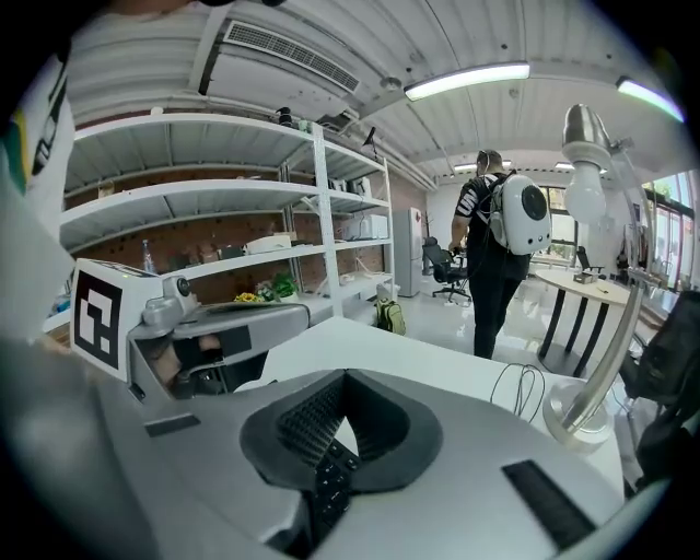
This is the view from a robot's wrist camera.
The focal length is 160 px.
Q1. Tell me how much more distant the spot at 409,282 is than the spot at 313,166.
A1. ~1.27 metres

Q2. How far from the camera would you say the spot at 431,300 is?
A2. ~2.59 metres

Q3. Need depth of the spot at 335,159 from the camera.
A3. ~1.33 metres

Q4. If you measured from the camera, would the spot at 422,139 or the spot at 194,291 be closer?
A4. the spot at 194,291

